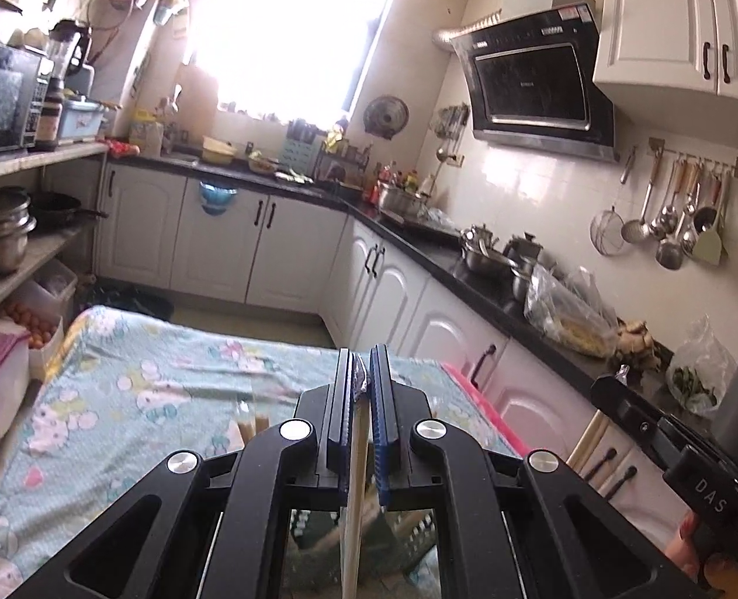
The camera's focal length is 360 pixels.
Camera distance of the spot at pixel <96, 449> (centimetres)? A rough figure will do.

Roughly 31cm

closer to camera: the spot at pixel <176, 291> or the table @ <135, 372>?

The table @ <135, 372>

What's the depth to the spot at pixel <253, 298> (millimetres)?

Roughly 1829mm

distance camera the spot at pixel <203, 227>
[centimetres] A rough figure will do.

Roughly 157cm

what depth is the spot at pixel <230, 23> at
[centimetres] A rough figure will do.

Roughly 165cm

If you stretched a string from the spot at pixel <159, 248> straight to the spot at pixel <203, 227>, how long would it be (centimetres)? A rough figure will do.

Roughly 25cm

